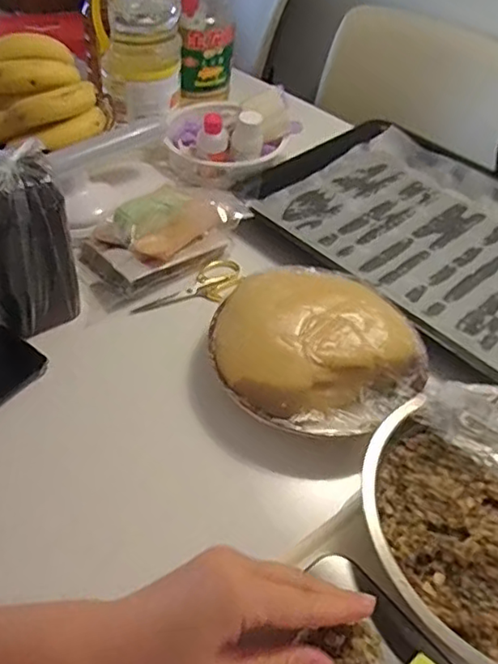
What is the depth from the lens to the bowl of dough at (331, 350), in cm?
53.8
